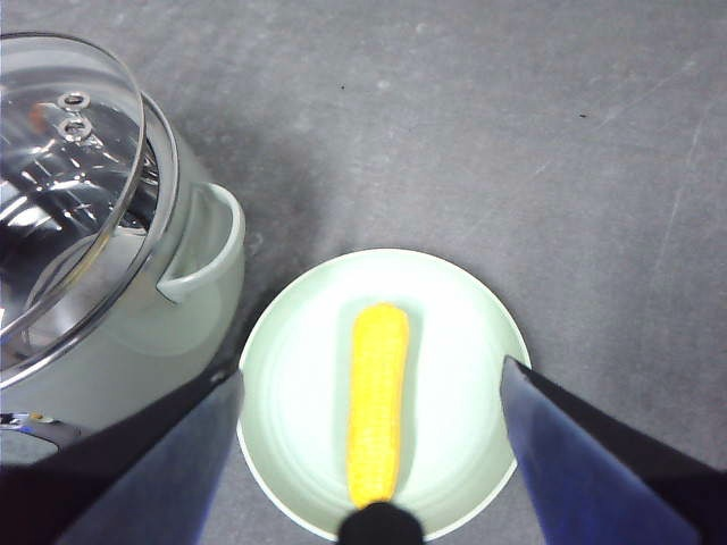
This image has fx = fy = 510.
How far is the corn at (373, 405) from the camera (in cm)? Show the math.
Real size ≈ 3.2 cm
Opposite edges: (350, 404), (400, 407)
Size in pixels = √((400 − 350)² + (407 − 404)²) = 50 px
Distance from the camera = focal length × real size ÷ size in pixels = 510 × 3.2 ÷ 50 = 32.6 cm
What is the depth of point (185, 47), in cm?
56.7
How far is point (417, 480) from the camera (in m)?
0.335
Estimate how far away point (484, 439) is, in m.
0.340
